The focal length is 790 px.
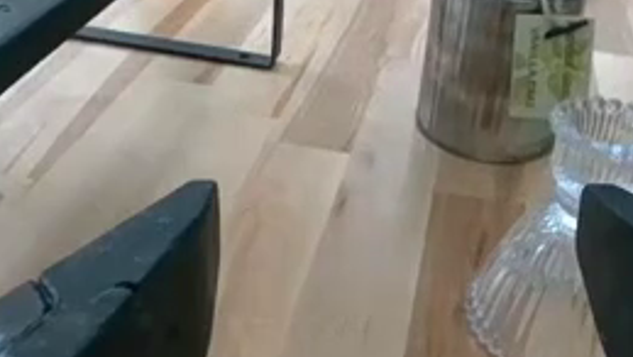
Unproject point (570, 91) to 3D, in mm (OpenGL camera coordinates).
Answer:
(131, 45, -402)

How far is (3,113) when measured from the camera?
1.429ft

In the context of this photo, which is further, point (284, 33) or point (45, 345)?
point (284, 33)

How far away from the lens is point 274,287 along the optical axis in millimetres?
334

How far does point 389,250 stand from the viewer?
357 mm

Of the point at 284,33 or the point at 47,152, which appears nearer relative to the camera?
the point at 47,152

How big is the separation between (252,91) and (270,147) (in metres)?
0.060

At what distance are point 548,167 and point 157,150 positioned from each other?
0.205 meters

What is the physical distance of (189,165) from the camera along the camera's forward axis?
40.4cm

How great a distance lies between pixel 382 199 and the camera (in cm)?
38.8

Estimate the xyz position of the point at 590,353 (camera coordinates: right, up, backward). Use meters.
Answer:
(0.103, -0.065, -0.301)

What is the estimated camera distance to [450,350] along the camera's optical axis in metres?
0.309

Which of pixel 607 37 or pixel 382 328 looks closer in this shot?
pixel 382 328

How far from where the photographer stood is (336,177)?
40.0cm

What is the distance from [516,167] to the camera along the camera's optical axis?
0.417m

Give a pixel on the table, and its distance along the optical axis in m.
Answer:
[306, 177], 0.399 m

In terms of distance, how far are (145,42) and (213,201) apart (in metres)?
0.432

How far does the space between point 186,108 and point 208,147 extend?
0.042 meters
